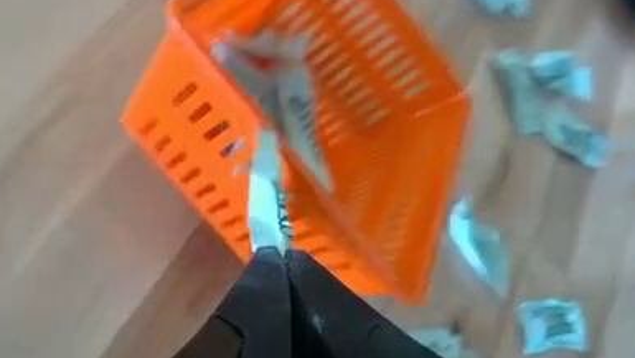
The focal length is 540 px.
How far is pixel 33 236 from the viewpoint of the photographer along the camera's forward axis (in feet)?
0.612

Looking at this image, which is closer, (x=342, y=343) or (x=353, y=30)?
(x=342, y=343)

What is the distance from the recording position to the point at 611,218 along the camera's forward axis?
1.414ft

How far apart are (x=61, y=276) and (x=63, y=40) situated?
0.098m

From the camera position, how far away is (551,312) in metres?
0.355

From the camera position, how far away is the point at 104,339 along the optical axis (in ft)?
0.634

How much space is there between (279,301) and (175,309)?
0.146 metres

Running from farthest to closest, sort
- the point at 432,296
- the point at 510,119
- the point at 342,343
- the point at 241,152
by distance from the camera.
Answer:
the point at 510,119 > the point at 432,296 > the point at 241,152 > the point at 342,343

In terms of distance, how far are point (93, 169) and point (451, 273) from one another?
0.674 ft

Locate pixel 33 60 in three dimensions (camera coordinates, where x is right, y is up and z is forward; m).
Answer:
(-0.115, 0.048, 0.203)

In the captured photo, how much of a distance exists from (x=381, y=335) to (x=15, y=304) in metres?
0.158

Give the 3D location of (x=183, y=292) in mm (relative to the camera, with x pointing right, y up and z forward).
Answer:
(-56, -47, 217)

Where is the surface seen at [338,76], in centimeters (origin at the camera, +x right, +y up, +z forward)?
(1.0, 5.3, 28.3)

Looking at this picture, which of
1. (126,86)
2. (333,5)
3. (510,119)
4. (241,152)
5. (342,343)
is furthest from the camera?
(510,119)

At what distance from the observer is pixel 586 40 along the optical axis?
485mm

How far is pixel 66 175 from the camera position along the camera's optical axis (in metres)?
0.199

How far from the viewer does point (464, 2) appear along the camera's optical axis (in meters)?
0.393

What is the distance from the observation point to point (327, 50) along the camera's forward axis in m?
0.279

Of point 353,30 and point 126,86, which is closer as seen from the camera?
point 126,86

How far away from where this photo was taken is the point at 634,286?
42.4 cm

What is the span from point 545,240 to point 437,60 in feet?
0.566

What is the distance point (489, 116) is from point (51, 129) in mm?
280

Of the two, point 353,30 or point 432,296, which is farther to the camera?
point 432,296
